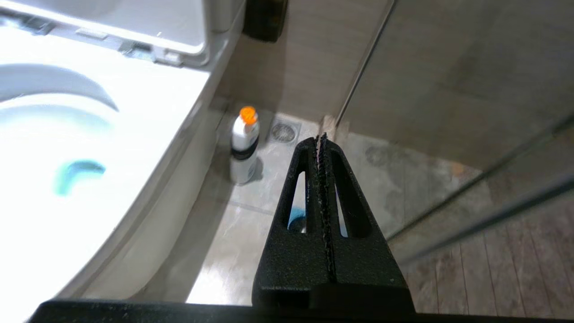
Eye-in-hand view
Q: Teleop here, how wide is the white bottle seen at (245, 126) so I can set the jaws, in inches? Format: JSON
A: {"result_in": 2.5}
